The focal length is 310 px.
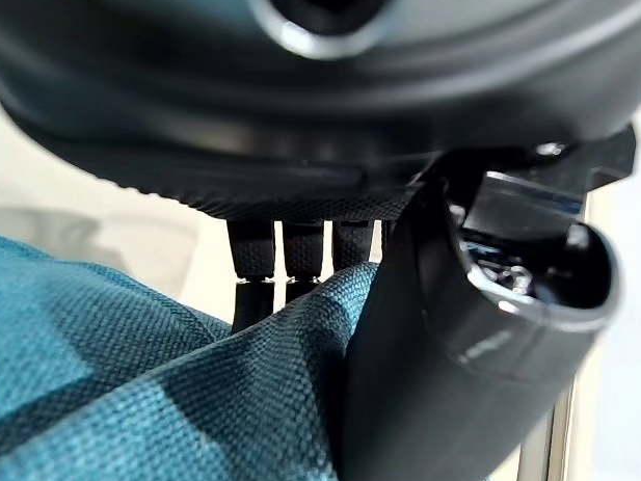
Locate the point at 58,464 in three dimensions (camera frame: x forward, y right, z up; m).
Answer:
(0.059, -0.049, -0.042)

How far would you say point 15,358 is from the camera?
81 millimetres

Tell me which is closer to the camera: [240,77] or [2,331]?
[240,77]

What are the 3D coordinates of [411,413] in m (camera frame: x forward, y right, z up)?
(0.063, 0.019, -0.036)

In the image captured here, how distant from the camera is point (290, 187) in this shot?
70 millimetres

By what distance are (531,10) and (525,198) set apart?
0.03 m

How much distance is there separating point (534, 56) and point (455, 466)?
7.9 centimetres

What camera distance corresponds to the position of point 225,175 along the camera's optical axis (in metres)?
0.07

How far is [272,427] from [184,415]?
21 millimetres

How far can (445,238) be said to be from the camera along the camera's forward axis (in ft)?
0.19

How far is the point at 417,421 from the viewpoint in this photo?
2.48 inches

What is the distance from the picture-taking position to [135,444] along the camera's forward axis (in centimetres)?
6.6

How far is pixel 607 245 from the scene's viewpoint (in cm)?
6.0

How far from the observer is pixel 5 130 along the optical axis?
0.23 meters

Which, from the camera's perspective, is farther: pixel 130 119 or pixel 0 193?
pixel 0 193

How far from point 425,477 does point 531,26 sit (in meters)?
0.09

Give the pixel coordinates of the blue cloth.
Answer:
[143, 400]

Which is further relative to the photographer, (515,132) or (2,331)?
(2,331)
